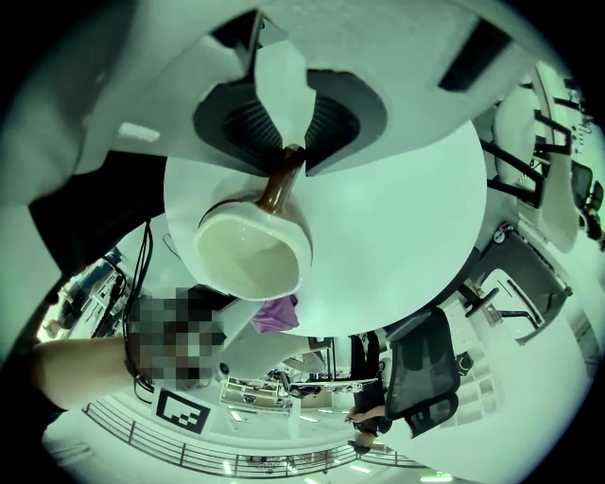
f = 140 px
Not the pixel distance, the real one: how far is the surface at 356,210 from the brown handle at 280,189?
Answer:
About 10.4 cm.
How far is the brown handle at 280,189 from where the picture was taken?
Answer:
About 8.8 cm.
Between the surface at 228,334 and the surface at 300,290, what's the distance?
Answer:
About 13.0 cm.
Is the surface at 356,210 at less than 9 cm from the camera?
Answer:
No.
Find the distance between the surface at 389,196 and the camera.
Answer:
About 13.9 cm.
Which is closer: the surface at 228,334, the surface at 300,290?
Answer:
The surface at 228,334.
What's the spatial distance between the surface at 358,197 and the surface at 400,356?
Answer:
About 83.7 cm.
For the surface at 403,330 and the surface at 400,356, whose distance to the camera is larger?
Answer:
The surface at 400,356.
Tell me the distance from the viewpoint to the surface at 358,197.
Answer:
About 14.7 cm.
